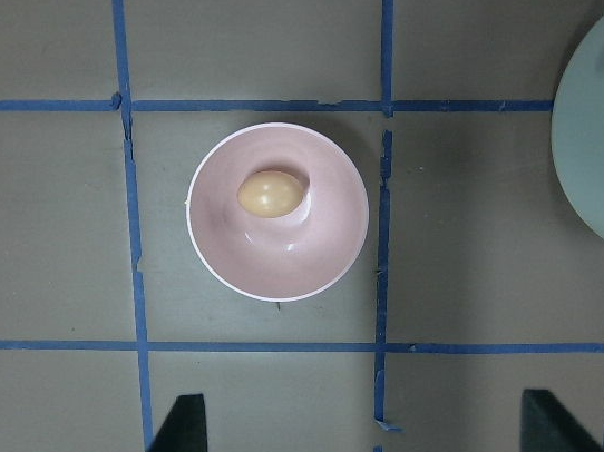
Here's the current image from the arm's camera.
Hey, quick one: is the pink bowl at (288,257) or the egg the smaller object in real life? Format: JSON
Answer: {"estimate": "egg"}
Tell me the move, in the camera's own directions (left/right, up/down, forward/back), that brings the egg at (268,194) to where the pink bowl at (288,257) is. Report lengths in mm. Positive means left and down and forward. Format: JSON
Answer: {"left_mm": -16, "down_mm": 58, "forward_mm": 30}
